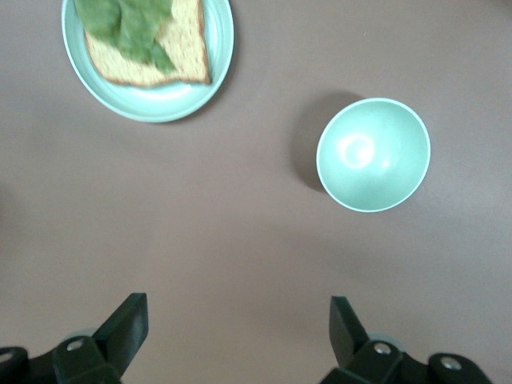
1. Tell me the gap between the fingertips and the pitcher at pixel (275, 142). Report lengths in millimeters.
not in frame
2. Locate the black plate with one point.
no black plate visible
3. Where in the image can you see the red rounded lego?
not found
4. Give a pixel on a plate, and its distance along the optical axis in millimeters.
(148, 105), 390 millimeters
